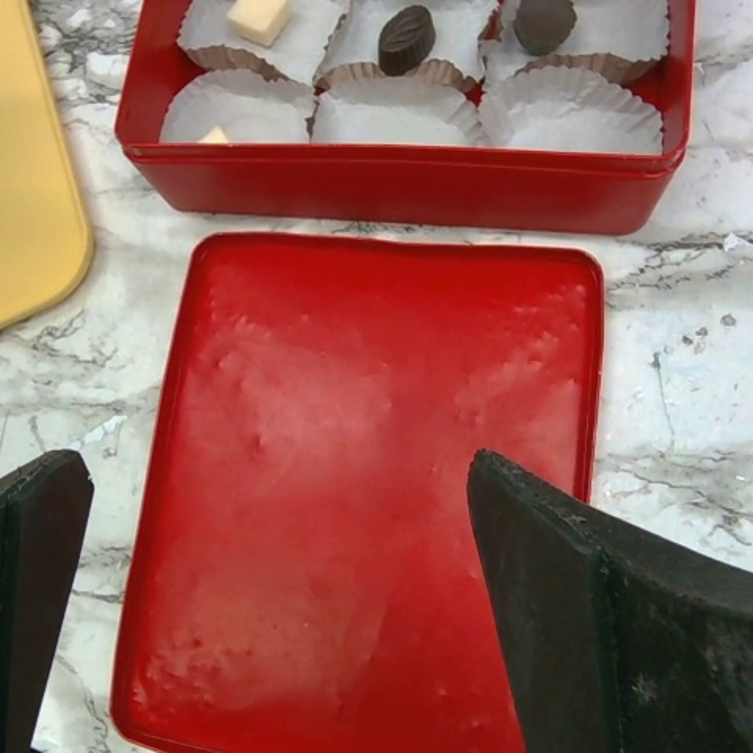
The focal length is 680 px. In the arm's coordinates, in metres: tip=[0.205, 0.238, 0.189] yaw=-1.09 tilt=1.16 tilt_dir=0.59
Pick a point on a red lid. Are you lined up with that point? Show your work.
Red lid: pixel (366, 520)
Where the gripper would land if lowered straight down: (384, 520)
Offset right in the picture: about -0.009 m
Offset up in the picture: about 0.000 m
Picture right, in the arm's axes = (cos(yaw), sin(yaw)) = (cos(-1.09), sin(-1.09)) = (0.462, -0.887)
Picture up, in the arm's axes = (-sin(yaw), cos(yaw)) = (0.887, 0.462)
Move = offset right * picture right + offset up * picture up = -0.009 * (0.462, -0.887) + 0.000 * (0.887, 0.462) = (-0.004, 0.008) m
New position = tip + move = (0.205, 0.238) + (-0.004, 0.008) = (0.201, 0.246) m
Length of the move = sqrt((-0.004)^2 + 0.008^2) = 0.009 m
Lined up (within 0.02 m)? 0.009 < 0.02, so yes
